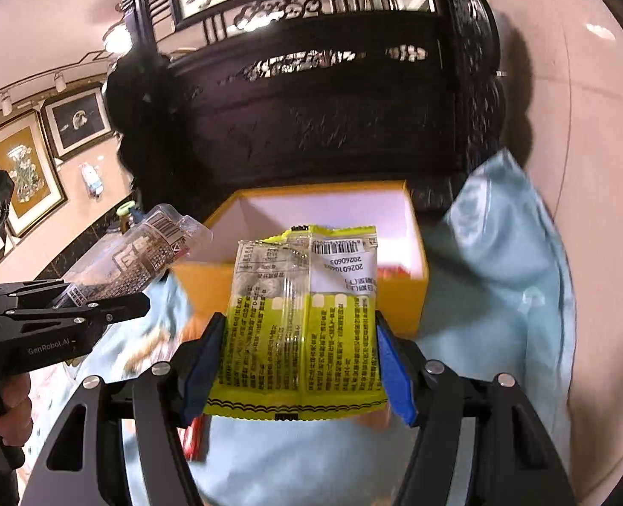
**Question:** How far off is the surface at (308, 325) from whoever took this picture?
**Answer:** 10.6 centimetres

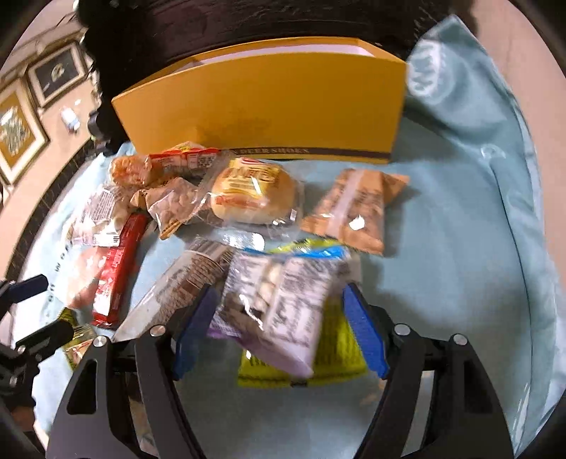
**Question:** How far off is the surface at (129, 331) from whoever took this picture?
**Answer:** 9.8 centimetres

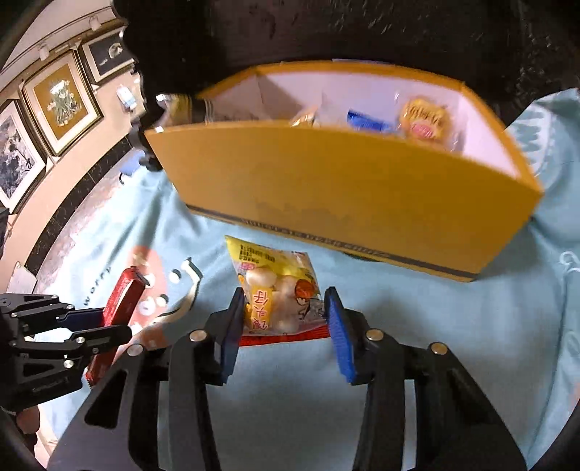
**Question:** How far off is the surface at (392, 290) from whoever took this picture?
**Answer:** 16.7 centimetres

